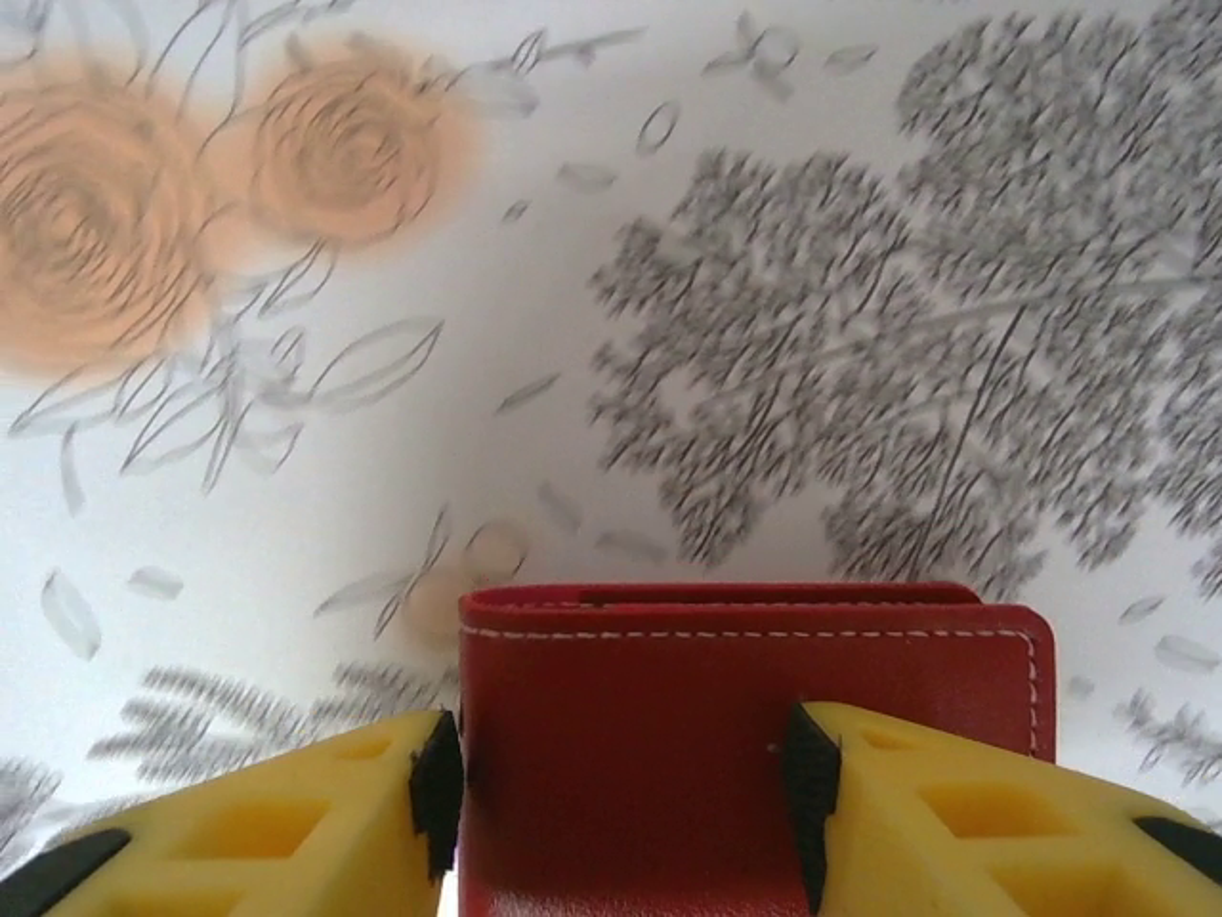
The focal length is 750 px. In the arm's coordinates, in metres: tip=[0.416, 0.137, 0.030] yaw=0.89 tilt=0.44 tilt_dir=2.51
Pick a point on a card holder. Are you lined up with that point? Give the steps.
Card holder: at (745, 747)
Going straight down, the gripper lands at: (626, 742)
Gap right in the picture ~ 0.015 m
Gap up in the picture ~ -0.001 m
Picture right, in the arm's axes = (cos(yaw), sin(yaw)) = (cos(0.89), sin(0.89)) = (0.629, 0.777)
Picture up, in the arm's axes = (-sin(yaw), cos(yaw)) = (-0.777, 0.629)
Move = gap right * picture right + gap up * picture up = 0.015 * (0.629, 0.777) + (-0.001) * (-0.777, 0.629) = (0.010, 0.011) m
Goal = tip + move = (0.416, 0.137) + (0.010, 0.011) = (0.426, 0.148) m
Length of the move = sqrt(0.010**2 + 0.011**2) = 0.015 m
Lined up (within 0.02 m)? 0.015 < 0.02, so yes
